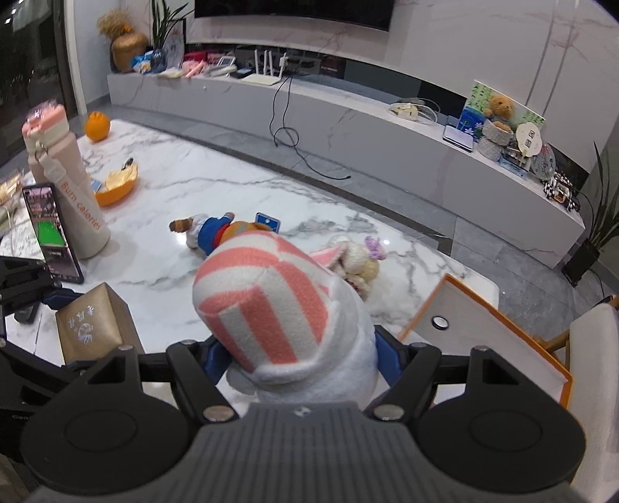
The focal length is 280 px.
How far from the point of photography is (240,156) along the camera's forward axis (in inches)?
53.06

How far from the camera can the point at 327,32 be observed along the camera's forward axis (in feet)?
3.71

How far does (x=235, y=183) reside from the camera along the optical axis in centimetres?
52.1

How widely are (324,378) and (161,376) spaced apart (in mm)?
56

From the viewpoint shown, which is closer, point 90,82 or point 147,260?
point 147,260

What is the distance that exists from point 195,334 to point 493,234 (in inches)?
52.95

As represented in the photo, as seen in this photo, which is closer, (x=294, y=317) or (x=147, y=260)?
(x=294, y=317)

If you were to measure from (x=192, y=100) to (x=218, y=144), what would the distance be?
1.462ft

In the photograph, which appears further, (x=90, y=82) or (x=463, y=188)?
(x=90, y=82)

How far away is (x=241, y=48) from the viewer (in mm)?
1384

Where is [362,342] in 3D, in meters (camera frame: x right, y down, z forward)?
(0.022, 0.031, 0.106)

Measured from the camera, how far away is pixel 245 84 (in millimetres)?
1283

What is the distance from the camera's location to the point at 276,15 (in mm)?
1077

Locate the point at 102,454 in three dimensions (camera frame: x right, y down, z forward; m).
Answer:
(-0.039, 0.038, 0.036)

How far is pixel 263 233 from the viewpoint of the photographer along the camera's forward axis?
107 millimetres

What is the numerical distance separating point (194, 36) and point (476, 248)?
2.12 m

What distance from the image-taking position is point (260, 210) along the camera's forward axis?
0.48m

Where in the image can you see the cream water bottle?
(73,201)
